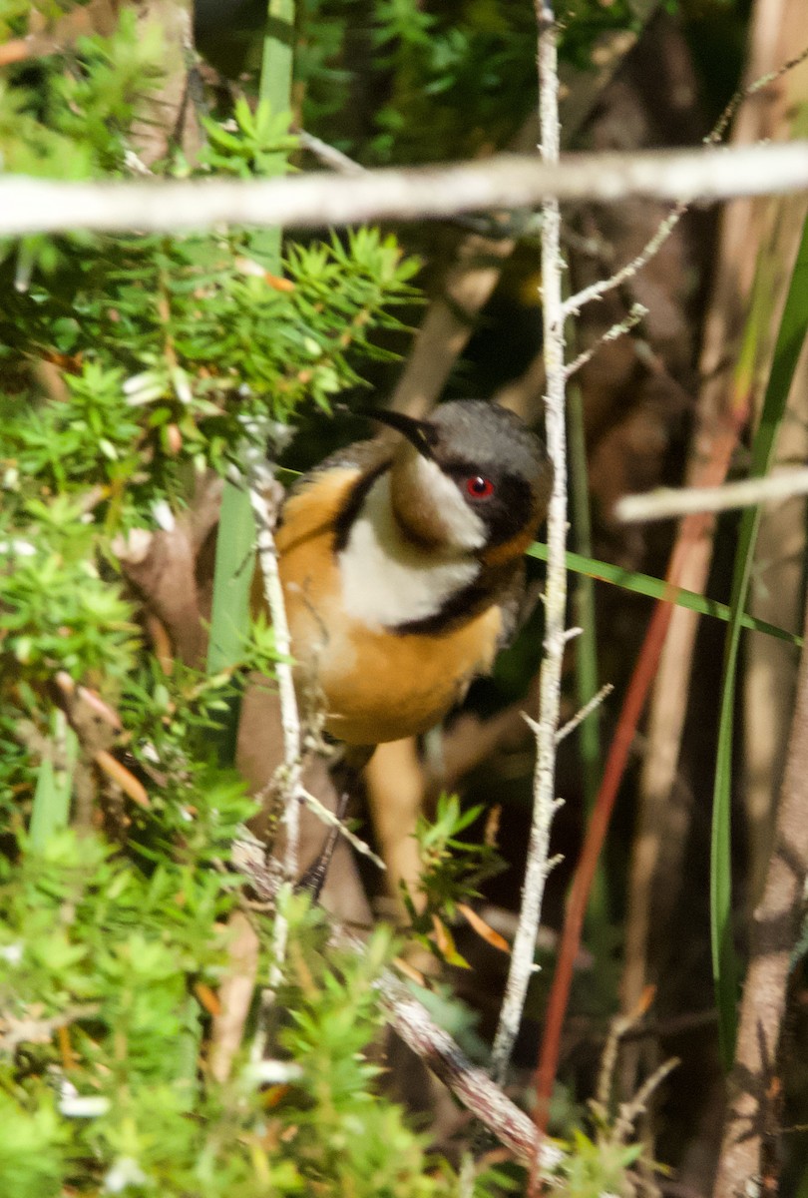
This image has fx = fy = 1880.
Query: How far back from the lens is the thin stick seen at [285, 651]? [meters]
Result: 0.380 m
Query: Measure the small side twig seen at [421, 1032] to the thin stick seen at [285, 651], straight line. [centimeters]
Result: 8.1 cm
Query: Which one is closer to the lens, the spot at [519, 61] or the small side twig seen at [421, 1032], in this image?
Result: The small side twig seen at [421, 1032]
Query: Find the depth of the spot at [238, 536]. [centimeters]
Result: 39.3 cm
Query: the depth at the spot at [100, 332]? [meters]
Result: 0.348 m
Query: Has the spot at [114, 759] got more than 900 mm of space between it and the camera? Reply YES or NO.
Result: NO
